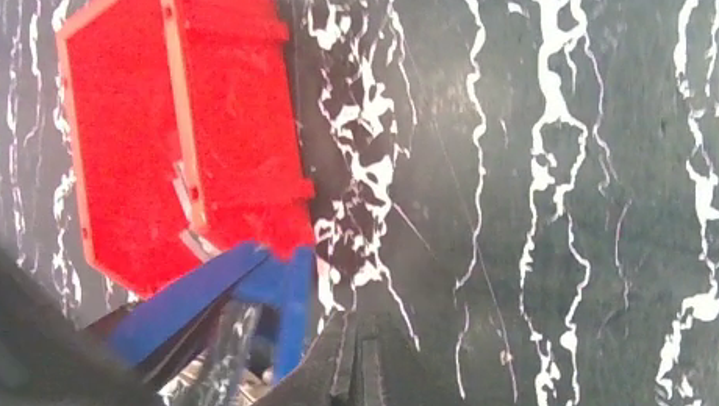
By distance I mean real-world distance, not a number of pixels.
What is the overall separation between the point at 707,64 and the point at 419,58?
12.9 cm

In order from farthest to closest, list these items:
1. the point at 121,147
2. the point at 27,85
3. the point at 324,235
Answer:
1. the point at 27,85
2. the point at 121,147
3. the point at 324,235

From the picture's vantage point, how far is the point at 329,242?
1.217ft

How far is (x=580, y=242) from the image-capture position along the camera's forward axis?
0.275 m

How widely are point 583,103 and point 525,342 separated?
105 millimetres

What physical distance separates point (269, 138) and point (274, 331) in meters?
0.132

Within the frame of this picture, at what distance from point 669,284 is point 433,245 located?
10.9 cm

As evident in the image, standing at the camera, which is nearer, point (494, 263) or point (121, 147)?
point (494, 263)

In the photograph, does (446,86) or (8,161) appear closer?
(446,86)

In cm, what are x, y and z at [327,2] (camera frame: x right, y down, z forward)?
(-1.7, -10.7, 36.4)

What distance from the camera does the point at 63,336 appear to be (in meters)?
0.194

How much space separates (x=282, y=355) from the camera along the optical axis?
0.257 meters

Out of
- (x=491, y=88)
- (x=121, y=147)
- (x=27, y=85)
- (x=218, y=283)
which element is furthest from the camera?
(x=27, y=85)

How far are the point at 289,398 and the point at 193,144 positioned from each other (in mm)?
242

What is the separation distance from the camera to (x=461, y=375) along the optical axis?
12.49 inches

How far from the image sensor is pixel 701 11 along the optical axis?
0.241 meters

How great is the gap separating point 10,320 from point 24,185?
19.40 inches

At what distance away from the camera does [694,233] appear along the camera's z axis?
0.807ft

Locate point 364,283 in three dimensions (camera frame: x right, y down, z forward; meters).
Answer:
(0.003, 0.042, 0.355)

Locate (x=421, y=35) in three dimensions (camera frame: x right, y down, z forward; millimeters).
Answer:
(29, -80, 323)

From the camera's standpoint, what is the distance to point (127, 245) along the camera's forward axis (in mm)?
404

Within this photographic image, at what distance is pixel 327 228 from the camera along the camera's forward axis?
1.219ft

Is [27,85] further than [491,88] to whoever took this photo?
Yes
